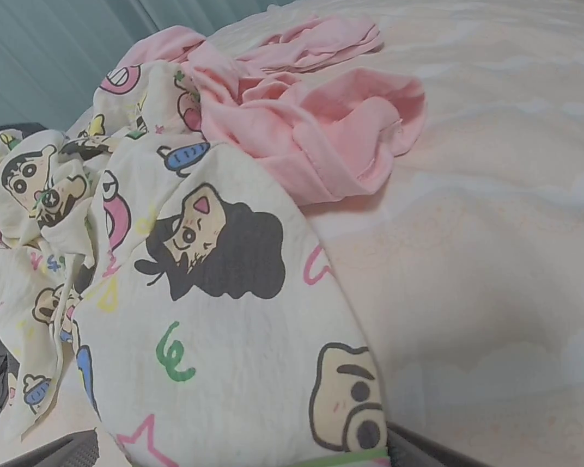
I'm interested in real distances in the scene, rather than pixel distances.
Please give distance of pixel 239,381 from pixel 284,179.
=> Looks like 8.5 cm.
Where along the depth axis is pixel 218,121, counting from the camera?
=> Pixel 218,121 sits about 13.3 cm away.
Pixel 388,136 — depth?
=> I'd say 15.2 cm.
Camera-to-pixel 342,226 range?
=> Looks like 13.3 cm.
From where this photo was taken, how far away is pixel 37,427?
=> About 9.2 cm.
